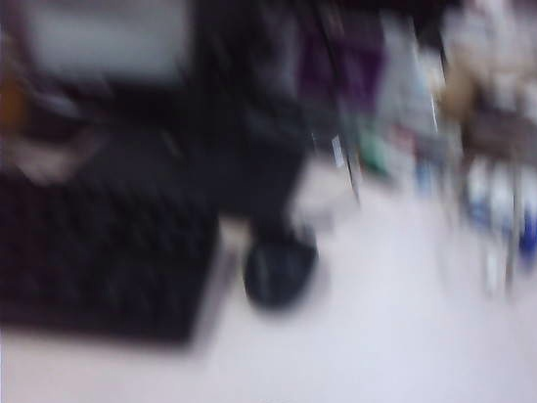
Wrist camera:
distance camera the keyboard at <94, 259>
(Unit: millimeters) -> 315 mm
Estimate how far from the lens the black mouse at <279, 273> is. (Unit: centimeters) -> 35.5 cm
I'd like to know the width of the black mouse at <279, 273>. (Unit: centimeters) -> 5.7 cm
